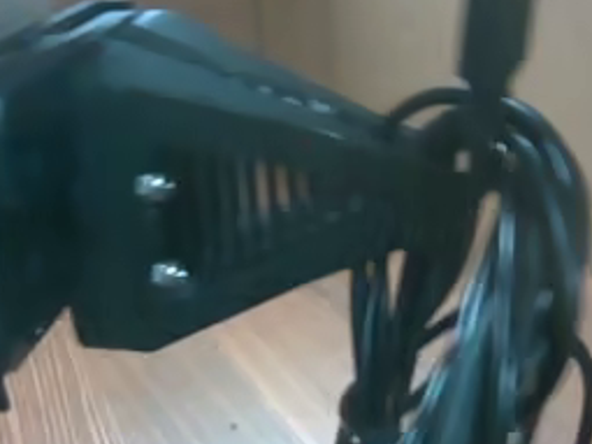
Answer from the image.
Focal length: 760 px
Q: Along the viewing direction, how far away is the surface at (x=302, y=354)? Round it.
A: 71 cm.
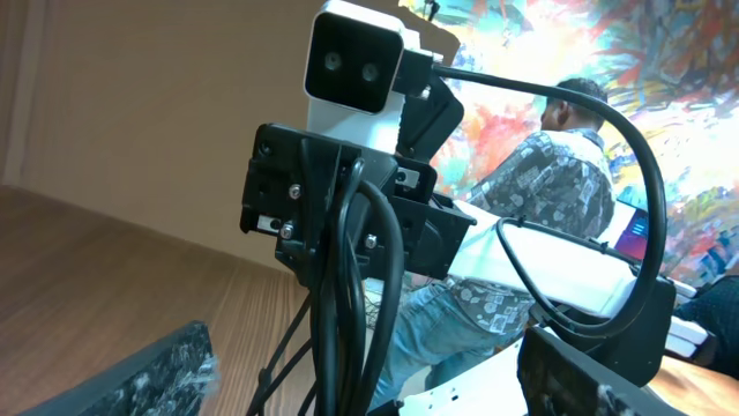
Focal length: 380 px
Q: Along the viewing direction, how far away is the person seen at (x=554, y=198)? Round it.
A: 101 cm.
